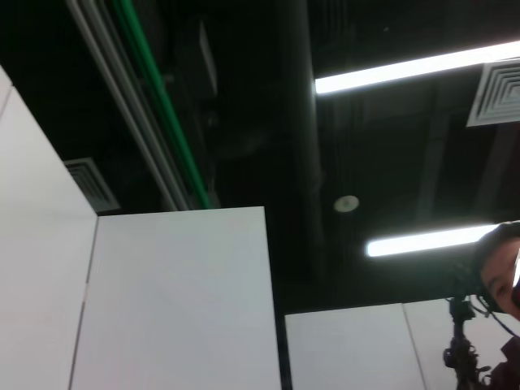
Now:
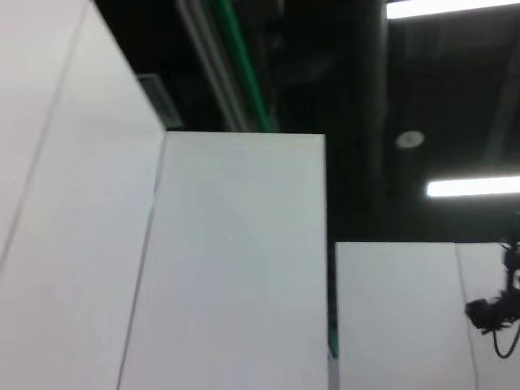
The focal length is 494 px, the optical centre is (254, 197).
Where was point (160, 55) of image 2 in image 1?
[93, 139]
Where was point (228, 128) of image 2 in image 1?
[167, 207]
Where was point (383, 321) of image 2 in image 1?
out of view
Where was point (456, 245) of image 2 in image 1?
[403, 305]
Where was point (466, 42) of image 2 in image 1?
[387, 111]
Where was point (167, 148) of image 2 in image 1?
[99, 234]
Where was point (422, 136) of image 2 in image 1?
[358, 200]
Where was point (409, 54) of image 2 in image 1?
[337, 124]
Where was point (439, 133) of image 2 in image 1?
[373, 196]
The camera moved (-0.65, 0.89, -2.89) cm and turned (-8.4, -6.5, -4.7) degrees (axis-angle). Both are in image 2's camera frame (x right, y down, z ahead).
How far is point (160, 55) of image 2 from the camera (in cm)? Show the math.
Same point in image 1: (93, 139)
Lens distortion: small
Without the rotation = (93, 139) rotated by (8.4, 6.5, 4.7) degrees = (157, 56)
Shift in x = 157 - 160 = -3 px, too small to triangulate
Depth by eye ≈ 249.8 cm
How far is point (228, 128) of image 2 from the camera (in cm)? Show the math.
Same point in image 1: (167, 207)
Lens distortion: small
Without the rotation = (167, 207) rotated by (8.4, 6.5, 4.7) degrees = (226, 130)
Shift in x = 226 - 228 = -2 px, too small to triangulate
Depth by eye ≈ 264.3 cm
